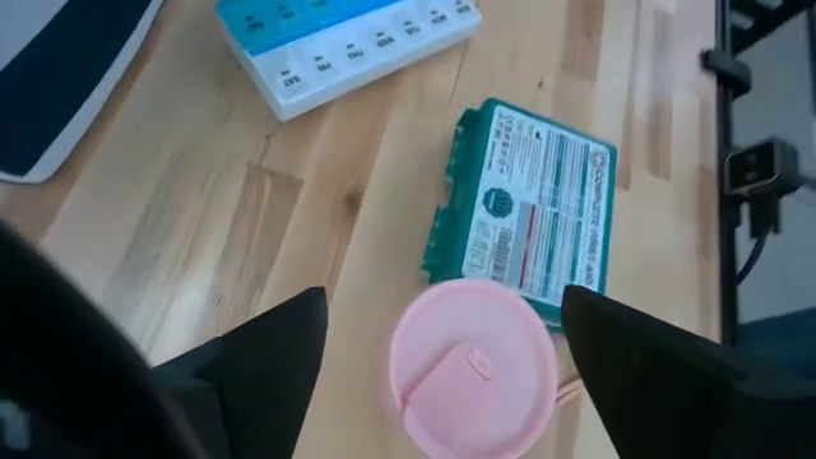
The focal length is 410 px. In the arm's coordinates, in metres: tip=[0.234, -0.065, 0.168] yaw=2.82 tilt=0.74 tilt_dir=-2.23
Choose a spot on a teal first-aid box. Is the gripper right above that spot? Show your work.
Teal first-aid box: pixel (523, 223)
Going straight down, the gripper lands at: (348, 350)
Gap right in the image ~ 0.103 m
Gap up in the image ~ 0.079 m
Image right, in the arm's axes = (cos(yaw), sin(yaw)) = (cos(2.82), sin(2.82)) = (-0.949, 0.316)
Image up, in the arm's axes = (-sin(yaw), cos(yaw)) = (-0.316, -0.949)
Move = gap right * image right + gap up * image up = 0.103 * (-0.949, 0.316) + 0.079 * (-0.316, -0.949) = (-0.123, -0.042) m
Goal = tip + move = (0.234, -0.065) + (-0.123, -0.042) = (0.111, -0.107) m
Length of the move = sqrt((-0.123)**2 + (-0.042)**2) = 0.130 m
Lined up (within 0.02 m)? 0.130 >= 0.02, so no
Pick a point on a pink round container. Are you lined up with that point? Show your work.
Pink round container: pixel (472, 352)
Going straight down, the gripper lands at: (348, 350)
Gap right in the image ~ 0.048 m
Gap up in the image ~ -0.006 m
Image right, in the arm's axes = (cos(yaw), sin(yaw)) = (cos(2.82), sin(2.82)) = (-0.949, 0.316)
Image up, in the arm's axes = (-sin(yaw), cos(yaw)) = (-0.316, -0.949)
Move = gap right * image right + gap up * image up = 0.048 * (-0.949, 0.316) + (-0.006) * (-0.316, -0.949) = (-0.044, 0.021) m
Goal = tip + move = (0.234, -0.065) + (-0.044, 0.021) = (0.190, -0.044) m
Length of the move = sqrt((-0.044)**2 + 0.021**2) = 0.049 m
Lined up (within 0.02 m)? 0.049 >= 0.02, so no
